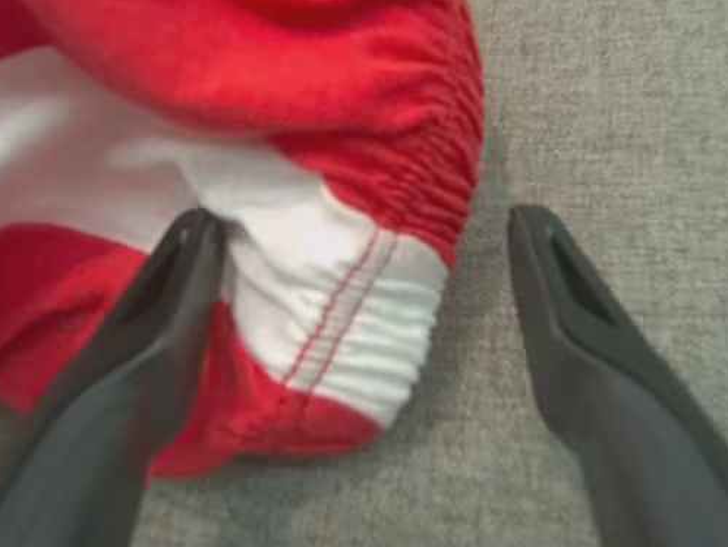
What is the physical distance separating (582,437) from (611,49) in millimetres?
71

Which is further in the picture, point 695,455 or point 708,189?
point 708,189

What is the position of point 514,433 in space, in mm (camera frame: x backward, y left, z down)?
(-97, -19, 20)

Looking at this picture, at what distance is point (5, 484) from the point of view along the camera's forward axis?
67mm

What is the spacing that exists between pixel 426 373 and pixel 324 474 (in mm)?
19

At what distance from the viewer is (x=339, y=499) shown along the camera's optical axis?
9.9 centimetres

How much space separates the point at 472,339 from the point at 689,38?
6.4 cm

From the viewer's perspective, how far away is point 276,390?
0.315ft

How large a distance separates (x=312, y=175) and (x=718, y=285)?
5.6 cm

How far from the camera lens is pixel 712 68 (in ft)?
0.375

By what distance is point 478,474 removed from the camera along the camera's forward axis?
9.6 centimetres

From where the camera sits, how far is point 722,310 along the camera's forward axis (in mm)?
97

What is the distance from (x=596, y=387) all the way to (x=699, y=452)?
1.2 centimetres

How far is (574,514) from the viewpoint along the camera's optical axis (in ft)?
0.300

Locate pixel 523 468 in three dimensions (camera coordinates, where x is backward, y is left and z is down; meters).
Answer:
(-0.095, -0.020, 0.024)

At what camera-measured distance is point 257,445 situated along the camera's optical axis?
0.099m

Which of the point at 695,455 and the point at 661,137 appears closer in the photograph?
the point at 695,455

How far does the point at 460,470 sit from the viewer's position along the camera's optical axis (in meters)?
0.097

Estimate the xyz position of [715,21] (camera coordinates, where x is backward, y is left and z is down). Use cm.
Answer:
(-11.8, -6.0, -4.2)

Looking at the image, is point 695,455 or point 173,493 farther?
point 173,493

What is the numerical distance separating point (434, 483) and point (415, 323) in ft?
0.067
